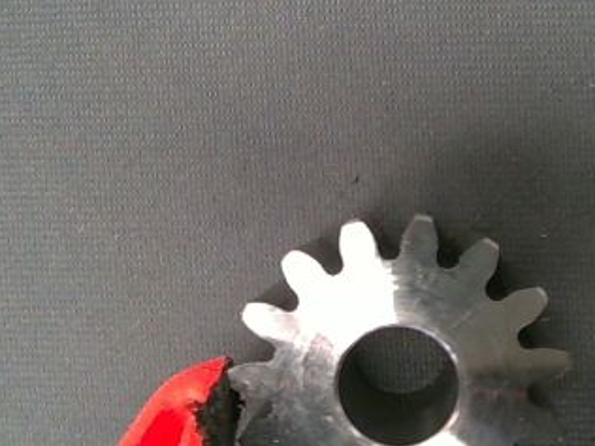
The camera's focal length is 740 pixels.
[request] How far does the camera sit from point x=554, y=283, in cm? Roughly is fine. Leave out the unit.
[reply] 11
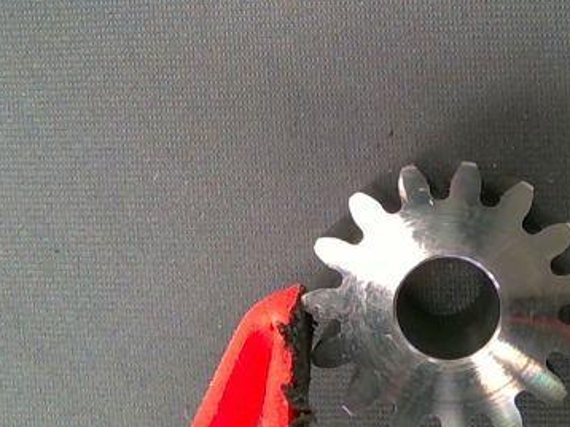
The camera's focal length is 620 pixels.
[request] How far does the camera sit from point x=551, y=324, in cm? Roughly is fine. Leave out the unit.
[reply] 9
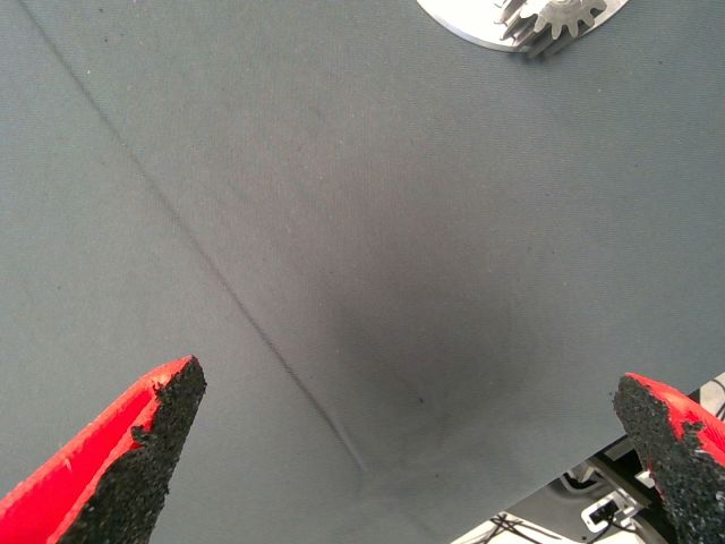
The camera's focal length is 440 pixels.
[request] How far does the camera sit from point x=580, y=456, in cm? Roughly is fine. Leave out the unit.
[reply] 24
